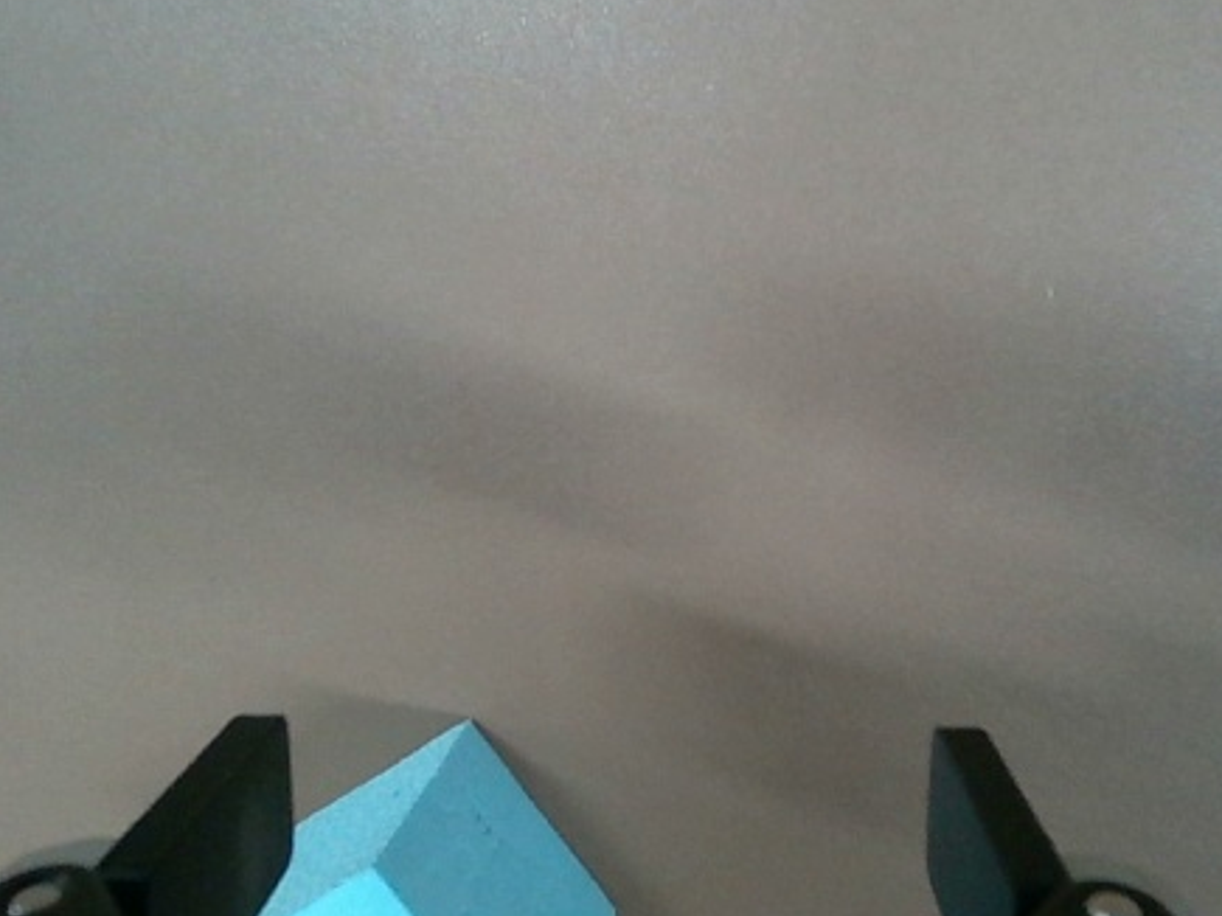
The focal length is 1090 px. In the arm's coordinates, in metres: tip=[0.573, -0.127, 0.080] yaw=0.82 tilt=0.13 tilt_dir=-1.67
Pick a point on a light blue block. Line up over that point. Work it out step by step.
Light blue block: at (411, 900)
Where the gripper would land: (673, 581)
Offset right in the picture ≈ -0.045 m
Offset up in the picture ≈ -0.047 m
Picture right, in the arm's axes = (cos(yaw), sin(yaw)) = (cos(0.82), sin(0.82)) = (0.682, 0.731)
Picture up, in the arm's axes = (-sin(yaw), cos(yaw)) = (-0.731, 0.682)
Move = offset right * picture right + offset up * picture up = -0.045 * (0.682, 0.731) + (-0.047) * (-0.731, 0.682) = (0.004, -0.065) m
New position = tip + move = (0.573, -0.127) + (0.004, -0.065) = (0.577, -0.192) m
Length of the move = sqrt(0.004^2 + (-0.065)^2) = 0.065 m
Lined up already (within 0.02 m)? 0.065 >= 0.02, so no
